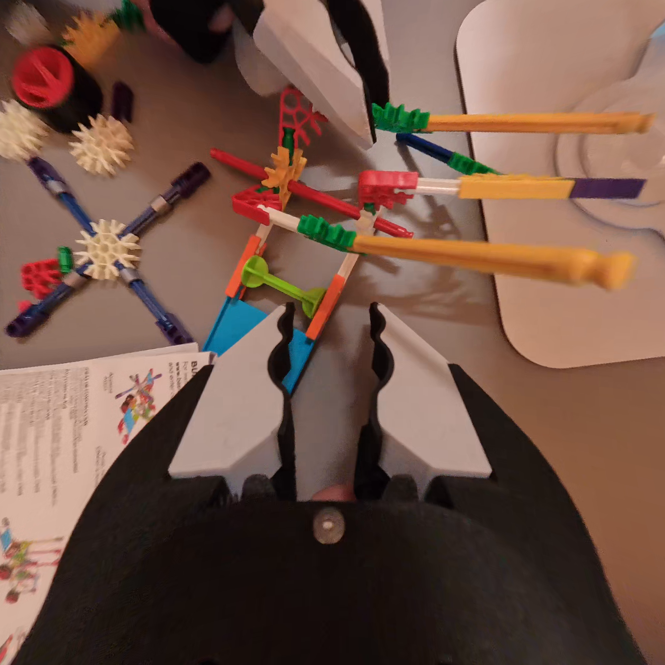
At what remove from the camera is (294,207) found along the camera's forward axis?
173 mm

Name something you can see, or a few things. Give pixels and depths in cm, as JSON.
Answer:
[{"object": "red wheel", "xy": [43, 77], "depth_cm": 17.8}, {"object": "lime-green spool", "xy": [284, 284], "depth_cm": 16.1}, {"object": "blue panel", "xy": [237, 324], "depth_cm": 16.8}]

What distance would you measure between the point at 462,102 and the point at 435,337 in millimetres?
147

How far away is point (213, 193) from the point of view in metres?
0.178

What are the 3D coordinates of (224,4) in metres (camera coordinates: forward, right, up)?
(0.106, -0.041, 0.125)

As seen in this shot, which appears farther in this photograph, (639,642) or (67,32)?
(67,32)

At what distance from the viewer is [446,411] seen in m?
0.076

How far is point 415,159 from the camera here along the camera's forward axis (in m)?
0.172

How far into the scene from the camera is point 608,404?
157 mm

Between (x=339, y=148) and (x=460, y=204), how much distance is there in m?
0.083

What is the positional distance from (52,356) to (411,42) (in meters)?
0.302

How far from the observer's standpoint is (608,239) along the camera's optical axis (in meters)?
0.159

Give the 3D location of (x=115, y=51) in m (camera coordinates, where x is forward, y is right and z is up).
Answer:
(0.188, -0.146, 0.189)

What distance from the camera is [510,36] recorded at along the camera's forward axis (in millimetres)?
169

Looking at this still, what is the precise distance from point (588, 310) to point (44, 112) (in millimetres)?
340

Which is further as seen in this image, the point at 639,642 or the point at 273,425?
the point at 639,642

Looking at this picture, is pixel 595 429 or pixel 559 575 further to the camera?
pixel 595 429

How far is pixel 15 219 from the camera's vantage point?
0.184m
